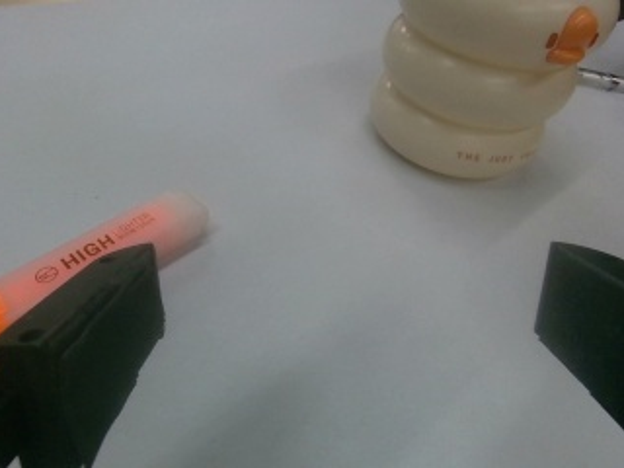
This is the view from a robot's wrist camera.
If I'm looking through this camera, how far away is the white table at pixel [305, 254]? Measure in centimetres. 18.6
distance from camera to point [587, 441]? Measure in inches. 5.7
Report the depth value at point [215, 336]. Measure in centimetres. 15.4
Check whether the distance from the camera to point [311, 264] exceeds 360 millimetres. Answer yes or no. No.
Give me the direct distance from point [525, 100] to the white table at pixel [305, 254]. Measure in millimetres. 125
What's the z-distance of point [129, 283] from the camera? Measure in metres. 0.076
